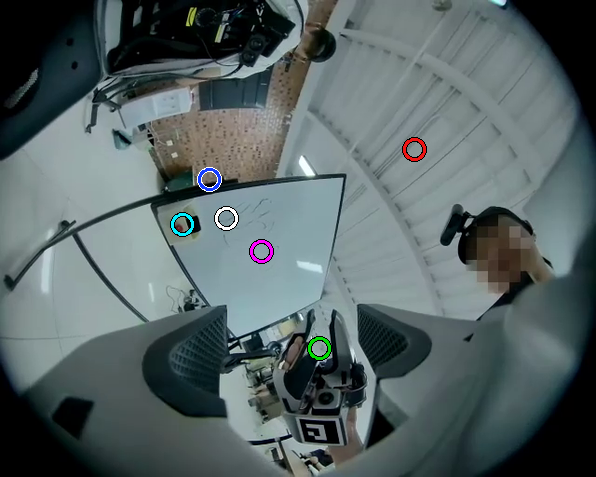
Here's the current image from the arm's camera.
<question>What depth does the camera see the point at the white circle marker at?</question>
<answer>53 cm.</answer>
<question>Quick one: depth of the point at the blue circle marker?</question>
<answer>256 cm.</answer>
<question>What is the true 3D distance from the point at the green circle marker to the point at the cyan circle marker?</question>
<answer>615 cm.</answer>
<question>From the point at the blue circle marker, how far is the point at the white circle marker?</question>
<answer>278 cm.</answer>
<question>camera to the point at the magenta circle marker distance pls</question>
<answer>69 cm.</answer>
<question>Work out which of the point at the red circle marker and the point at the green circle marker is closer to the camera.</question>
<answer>The point at the red circle marker.</answer>
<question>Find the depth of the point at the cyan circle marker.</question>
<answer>36 cm.</answer>
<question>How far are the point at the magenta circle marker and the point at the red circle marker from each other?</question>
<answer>185 cm.</answer>
